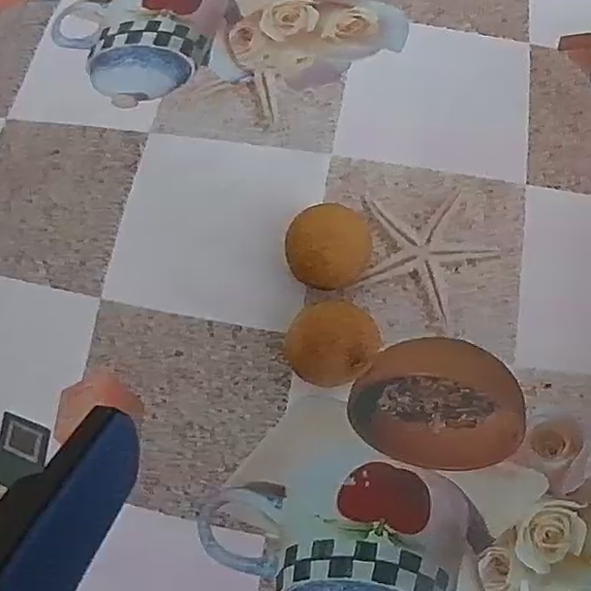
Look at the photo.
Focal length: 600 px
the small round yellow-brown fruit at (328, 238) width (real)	24 mm
